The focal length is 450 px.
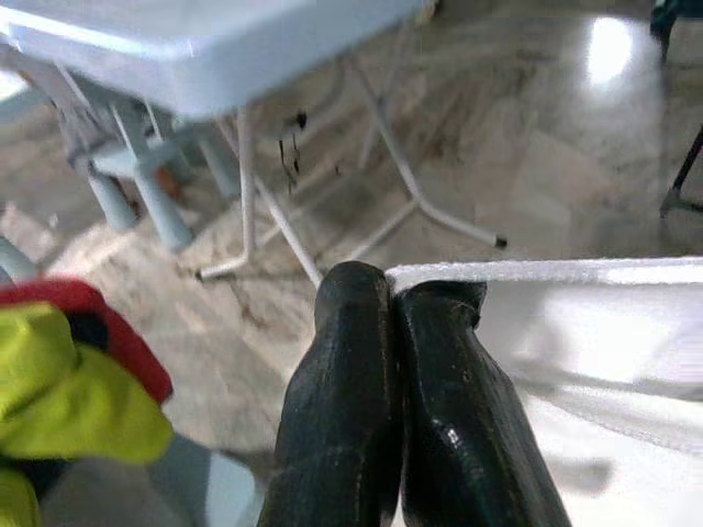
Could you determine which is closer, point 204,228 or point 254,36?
point 254,36

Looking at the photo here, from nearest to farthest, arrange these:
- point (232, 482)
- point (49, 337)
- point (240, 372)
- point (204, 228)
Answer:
point (49, 337)
point (232, 482)
point (240, 372)
point (204, 228)

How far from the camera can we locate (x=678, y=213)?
41.54 inches

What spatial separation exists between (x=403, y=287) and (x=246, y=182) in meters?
0.703

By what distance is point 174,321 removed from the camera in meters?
1.024

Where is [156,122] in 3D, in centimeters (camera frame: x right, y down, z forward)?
(-47.1, -32.8, 105.0)

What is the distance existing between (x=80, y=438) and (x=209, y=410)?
25.29 inches

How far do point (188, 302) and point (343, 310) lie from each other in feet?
3.484

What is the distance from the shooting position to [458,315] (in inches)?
2.90

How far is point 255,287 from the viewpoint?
106.3 cm

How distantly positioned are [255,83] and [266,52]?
2.2 centimetres

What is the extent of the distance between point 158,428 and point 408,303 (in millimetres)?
309

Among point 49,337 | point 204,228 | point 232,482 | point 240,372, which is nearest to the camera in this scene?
point 49,337

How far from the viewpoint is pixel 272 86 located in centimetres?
31.3

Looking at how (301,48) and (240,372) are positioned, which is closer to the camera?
(301,48)

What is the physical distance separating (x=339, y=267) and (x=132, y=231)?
132.6 centimetres

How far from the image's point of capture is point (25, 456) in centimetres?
26.3

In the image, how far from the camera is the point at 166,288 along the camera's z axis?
109.2 cm

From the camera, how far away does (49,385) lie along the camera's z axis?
268 mm

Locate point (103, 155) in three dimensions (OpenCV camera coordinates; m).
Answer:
(-0.604, -0.254, 1.065)

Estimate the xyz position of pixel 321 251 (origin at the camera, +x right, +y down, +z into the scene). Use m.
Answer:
(-0.091, -0.026, 1.123)

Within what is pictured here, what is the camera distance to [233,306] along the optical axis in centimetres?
103.3

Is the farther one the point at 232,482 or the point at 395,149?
the point at 395,149
